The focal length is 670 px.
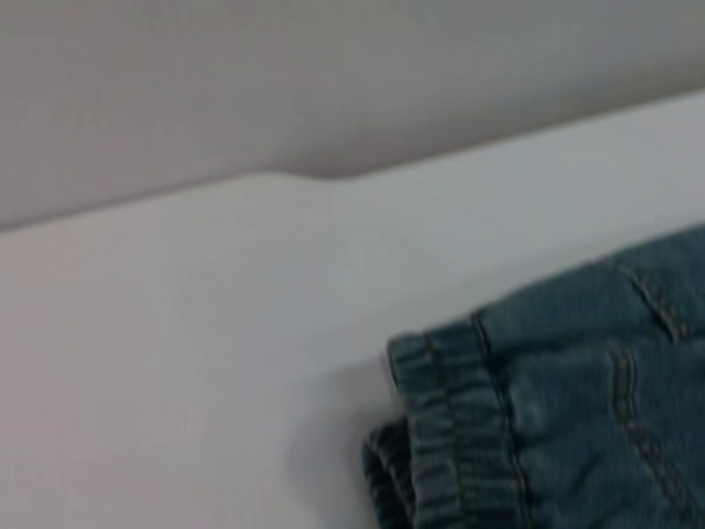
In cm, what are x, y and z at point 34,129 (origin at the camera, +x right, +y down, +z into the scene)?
(-16.9, -7.6, 37.0)

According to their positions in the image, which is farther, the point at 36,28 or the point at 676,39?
the point at 676,39

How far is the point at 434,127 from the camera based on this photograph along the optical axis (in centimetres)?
44.8

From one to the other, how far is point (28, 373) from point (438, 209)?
9.36 inches

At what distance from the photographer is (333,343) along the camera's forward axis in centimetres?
34.0

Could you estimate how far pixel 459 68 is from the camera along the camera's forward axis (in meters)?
0.414

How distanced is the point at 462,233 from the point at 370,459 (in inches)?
5.77

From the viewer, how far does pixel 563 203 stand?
0.386 metres

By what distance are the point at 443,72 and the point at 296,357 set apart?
0.201 m

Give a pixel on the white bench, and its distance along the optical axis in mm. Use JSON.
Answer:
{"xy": [166, 365], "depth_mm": 341}

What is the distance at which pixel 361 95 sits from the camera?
411 mm

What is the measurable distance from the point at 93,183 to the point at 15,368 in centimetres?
12.0

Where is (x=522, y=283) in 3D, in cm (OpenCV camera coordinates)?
(9.4, 0.9, 35.4)

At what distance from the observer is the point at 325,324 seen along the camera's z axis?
0.347 metres

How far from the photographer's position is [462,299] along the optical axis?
351 millimetres

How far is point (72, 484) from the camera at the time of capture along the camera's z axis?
1.008ft

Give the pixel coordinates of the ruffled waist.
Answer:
[441,442]
